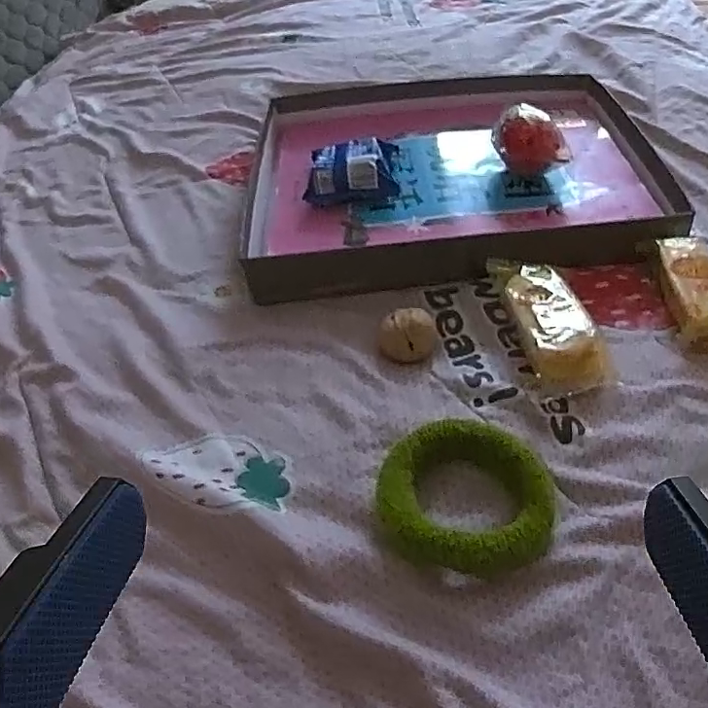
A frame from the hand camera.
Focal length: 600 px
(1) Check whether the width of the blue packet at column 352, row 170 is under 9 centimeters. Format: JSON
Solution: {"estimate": true}
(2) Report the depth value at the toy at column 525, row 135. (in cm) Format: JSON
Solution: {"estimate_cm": 41.5}
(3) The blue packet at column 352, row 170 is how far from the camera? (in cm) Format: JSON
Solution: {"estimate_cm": 43.3}
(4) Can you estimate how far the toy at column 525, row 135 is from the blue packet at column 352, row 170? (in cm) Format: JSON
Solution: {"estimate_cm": 12.9}
